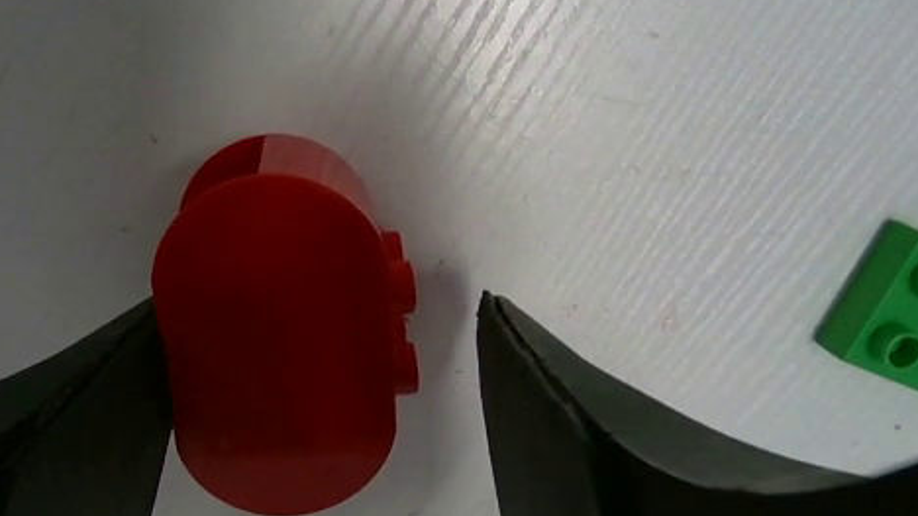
Query: Compute the lateral displacement of the green brick from the center of the fingertips.
[a] 123 mm left
[b] 123 mm right
Result: [b]
Query: What is the distance between the camera and the green brick?
[a] 86 mm
[b] 303 mm
[c] 162 mm
Result: [c]
